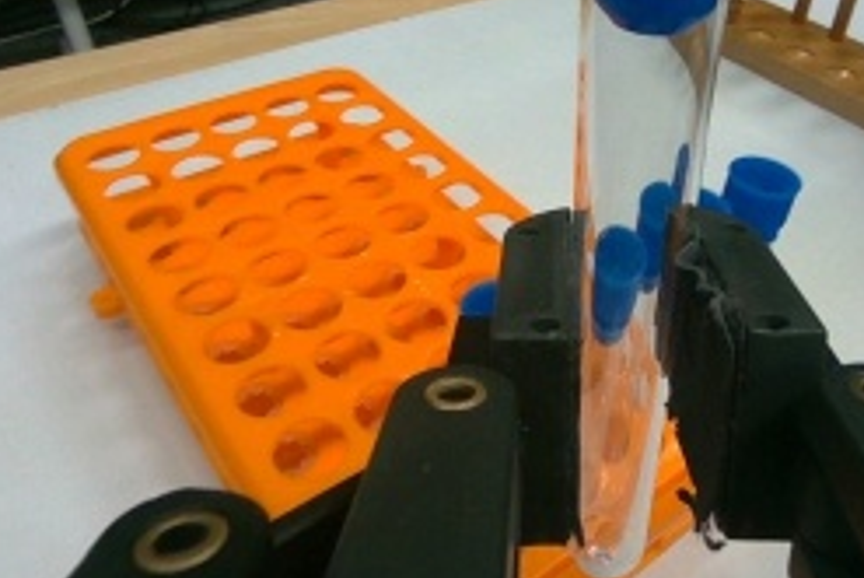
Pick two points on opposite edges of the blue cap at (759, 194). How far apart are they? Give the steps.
Real size ≈ 1.4 cm
Edge pixels: (728, 179), (788, 208)
Apparent size = √((788 - 728)² + (208 - 179)²) = 67 px
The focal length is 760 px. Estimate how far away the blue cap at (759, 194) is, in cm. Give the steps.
Distance = focal length × real size / apparent size = 760 × 1.4 / 67 = 15.9 cm
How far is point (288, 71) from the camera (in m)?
0.428
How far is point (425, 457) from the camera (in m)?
0.064
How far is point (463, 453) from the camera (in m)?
0.064
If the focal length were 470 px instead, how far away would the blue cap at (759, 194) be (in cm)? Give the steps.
Distance = focal length × real size / apparent size = 470 × 1.4 / 67 = 9.8 cm
